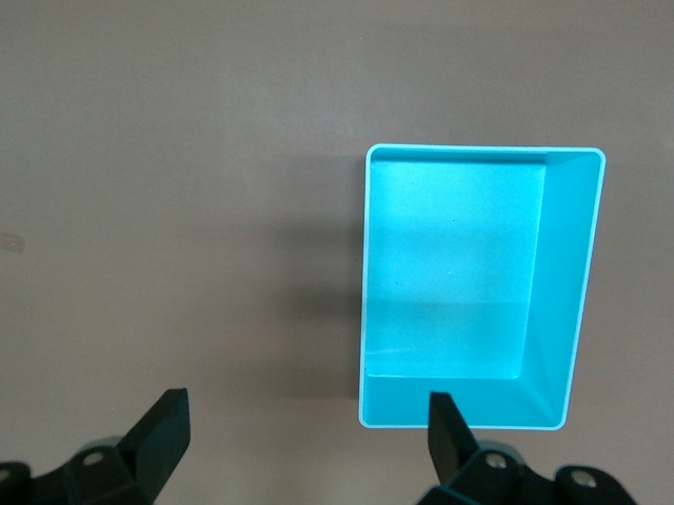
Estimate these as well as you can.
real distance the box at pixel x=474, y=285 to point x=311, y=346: 9.1 in
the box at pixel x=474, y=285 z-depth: 21.0 in
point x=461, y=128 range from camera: 19.3 in
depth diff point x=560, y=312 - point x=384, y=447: -4.7 in
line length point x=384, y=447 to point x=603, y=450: 12.5 in
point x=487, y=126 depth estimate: 19.3 in
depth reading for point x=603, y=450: 23.0 in
